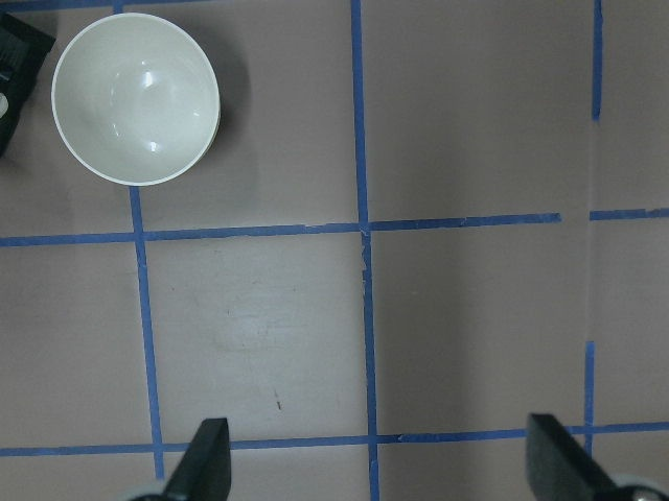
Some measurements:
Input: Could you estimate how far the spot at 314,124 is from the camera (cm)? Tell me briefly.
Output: Close to 50.4 cm.
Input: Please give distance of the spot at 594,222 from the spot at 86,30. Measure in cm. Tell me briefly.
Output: I get 52.9 cm.
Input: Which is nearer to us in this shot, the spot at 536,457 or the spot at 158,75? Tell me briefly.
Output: Closer: the spot at 536,457
